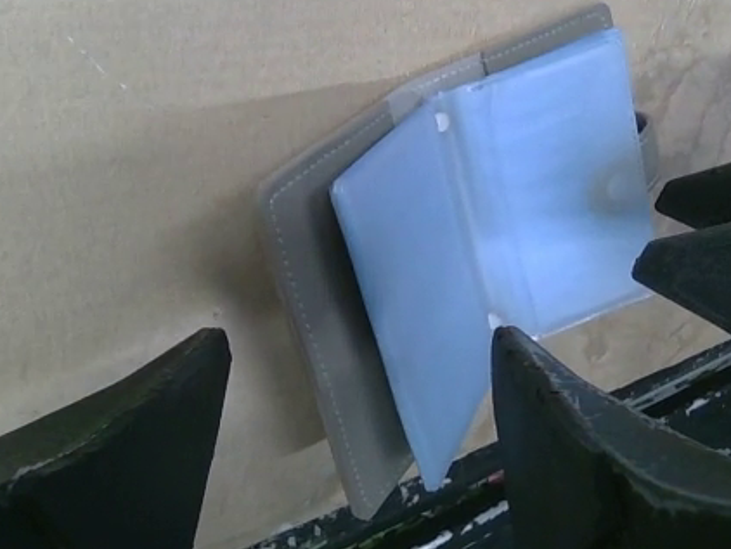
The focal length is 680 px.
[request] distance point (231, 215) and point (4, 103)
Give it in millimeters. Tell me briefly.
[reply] Straight line: 59 millimeters.
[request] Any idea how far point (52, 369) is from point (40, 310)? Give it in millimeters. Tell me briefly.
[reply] It's about 16 millimeters.
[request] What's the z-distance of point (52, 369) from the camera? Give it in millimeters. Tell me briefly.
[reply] Around 170 millimeters.
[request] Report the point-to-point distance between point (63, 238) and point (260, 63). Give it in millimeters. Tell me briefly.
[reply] About 66 millimeters.
